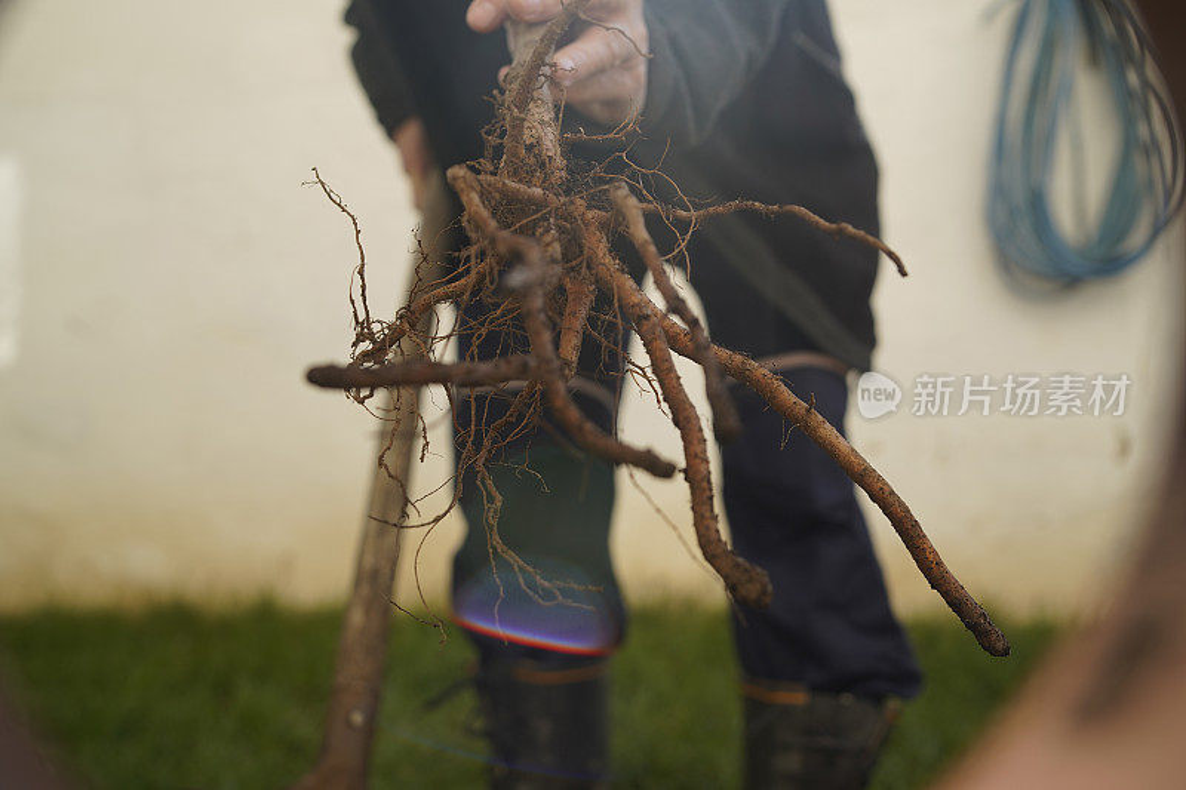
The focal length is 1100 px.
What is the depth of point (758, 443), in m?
1.20
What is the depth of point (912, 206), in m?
1.12
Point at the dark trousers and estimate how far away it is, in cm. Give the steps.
Location: (756, 503)
Endpoints: (463, 503), (872, 552)
Apparent size = sqrt((872 - 463)**2 + (552 - 503)**2) = 412 px
Physical size ~ 47.0 cm
Distance = focal length * physical size / apparent size = 1100 * 47.0 / 412 = 125.5 cm
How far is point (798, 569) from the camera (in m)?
1.24
